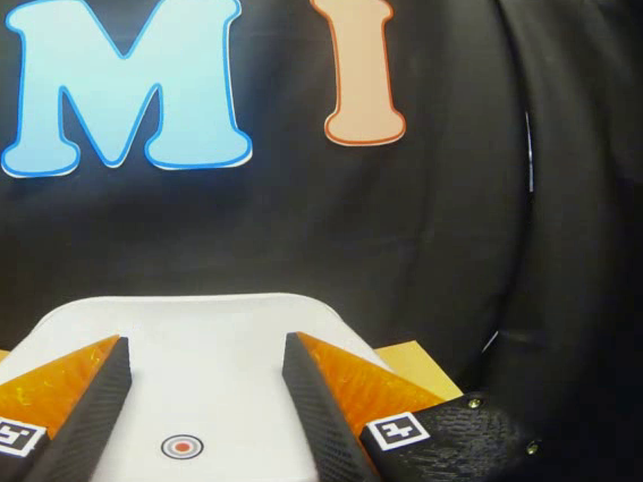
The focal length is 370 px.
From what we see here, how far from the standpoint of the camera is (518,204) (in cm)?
71.7

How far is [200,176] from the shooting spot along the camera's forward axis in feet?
1.48

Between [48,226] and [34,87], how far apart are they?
221mm

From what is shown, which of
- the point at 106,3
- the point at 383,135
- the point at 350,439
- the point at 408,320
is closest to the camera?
the point at 350,439

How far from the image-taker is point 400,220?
0.61 metres

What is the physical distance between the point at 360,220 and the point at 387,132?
0.17 m

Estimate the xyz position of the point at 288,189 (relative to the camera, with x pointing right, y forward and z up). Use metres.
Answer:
(-0.046, 0.511, 0.082)

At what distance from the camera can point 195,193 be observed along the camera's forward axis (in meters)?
0.46

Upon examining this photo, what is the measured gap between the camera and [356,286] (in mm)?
616

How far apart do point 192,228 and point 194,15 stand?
34.2cm

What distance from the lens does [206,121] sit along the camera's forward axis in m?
0.43

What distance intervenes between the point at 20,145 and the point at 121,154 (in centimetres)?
14.7

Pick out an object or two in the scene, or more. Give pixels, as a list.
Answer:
- white lid (200, 324)

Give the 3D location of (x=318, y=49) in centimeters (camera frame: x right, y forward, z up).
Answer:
(1.3, 47.0, 31.6)

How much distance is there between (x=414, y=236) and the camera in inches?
25.05

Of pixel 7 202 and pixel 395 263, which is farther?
pixel 395 263

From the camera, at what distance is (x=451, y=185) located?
25.07 inches

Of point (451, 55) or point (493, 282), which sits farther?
point (493, 282)
